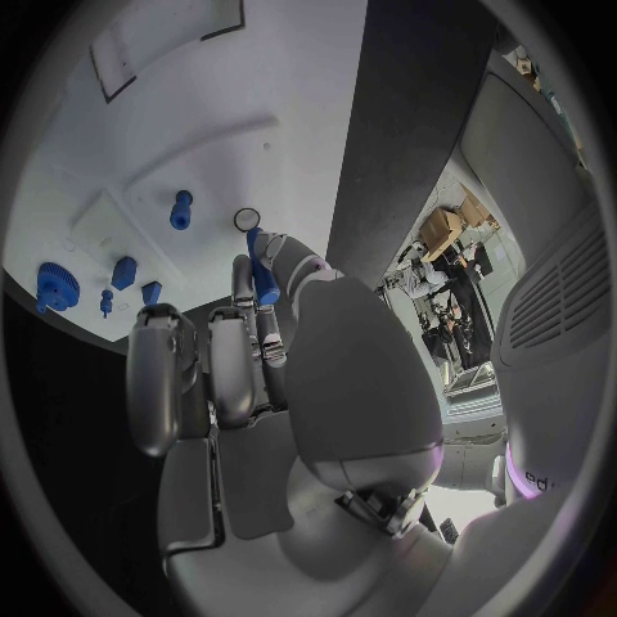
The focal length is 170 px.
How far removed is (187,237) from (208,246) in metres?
0.02

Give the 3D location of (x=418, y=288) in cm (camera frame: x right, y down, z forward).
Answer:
(172.8, -23.5, 227.5)

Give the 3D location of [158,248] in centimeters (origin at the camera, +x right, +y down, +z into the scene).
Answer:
(-12.8, -4.2, 11.5)

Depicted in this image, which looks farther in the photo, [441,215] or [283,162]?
[441,215]

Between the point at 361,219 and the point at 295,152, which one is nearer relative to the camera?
the point at 295,152

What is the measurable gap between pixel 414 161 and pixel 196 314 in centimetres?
32.1

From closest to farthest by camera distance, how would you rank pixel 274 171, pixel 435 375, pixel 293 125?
1. pixel 293 125
2. pixel 274 171
3. pixel 435 375

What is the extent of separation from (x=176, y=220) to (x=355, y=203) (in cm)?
16.4

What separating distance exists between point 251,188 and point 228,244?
0.05 meters

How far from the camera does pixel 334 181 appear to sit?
0.436 feet

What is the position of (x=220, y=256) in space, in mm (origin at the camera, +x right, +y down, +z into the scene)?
(-82, -40, 154)

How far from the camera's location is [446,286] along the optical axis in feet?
6.97

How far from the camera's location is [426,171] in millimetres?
145

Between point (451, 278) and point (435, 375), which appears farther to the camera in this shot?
point (435, 375)

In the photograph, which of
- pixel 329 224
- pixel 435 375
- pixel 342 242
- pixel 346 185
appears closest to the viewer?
pixel 346 185

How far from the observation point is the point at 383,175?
0.14 meters

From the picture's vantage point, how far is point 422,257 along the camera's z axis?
1958mm

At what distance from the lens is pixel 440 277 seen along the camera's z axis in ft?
6.65

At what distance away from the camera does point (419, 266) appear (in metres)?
2.27

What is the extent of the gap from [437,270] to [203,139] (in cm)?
290.7

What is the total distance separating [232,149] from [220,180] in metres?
0.02

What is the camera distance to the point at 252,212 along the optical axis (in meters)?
0.13

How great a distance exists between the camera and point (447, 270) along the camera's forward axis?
2063 mm
